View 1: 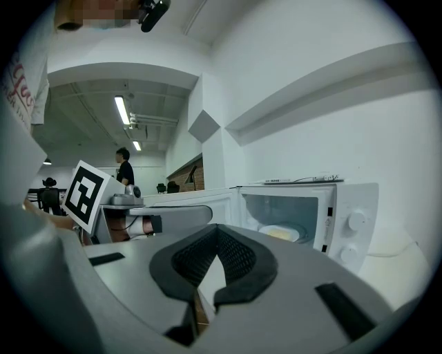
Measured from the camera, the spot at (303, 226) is 36.7 centimetres away.
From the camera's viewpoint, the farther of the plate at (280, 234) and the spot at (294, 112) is the spot at (294, 112).
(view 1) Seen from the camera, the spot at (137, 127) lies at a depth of 252.5 centimetres.
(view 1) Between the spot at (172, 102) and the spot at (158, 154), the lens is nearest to the spot at (172, 102).
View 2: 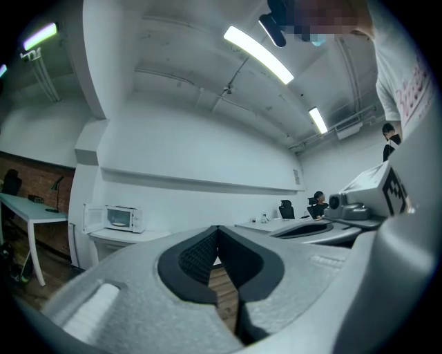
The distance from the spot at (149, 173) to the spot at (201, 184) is 82.6 centimetres.
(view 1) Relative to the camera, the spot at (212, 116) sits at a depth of 78.8 centimetres.
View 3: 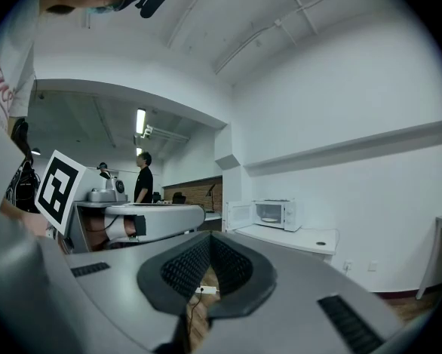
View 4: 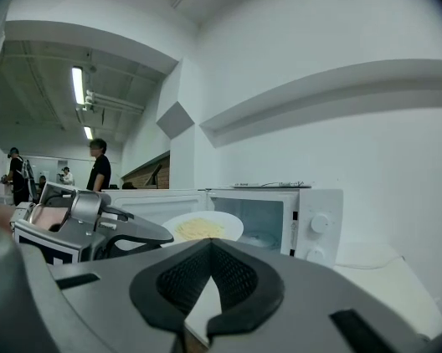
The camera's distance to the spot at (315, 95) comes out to 51.6 centimetres.
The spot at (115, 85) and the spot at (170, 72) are 225.0 centimetres apart.
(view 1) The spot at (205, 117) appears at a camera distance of 81.6 centimetres.
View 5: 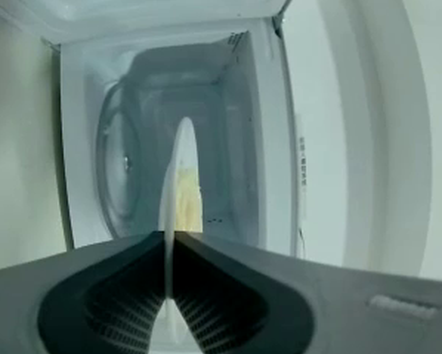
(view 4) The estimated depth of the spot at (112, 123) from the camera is 316.2 centimetres.
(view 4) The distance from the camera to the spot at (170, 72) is 99.4 centimetres.
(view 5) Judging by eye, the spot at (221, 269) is 8.4 centimetres from the camera.
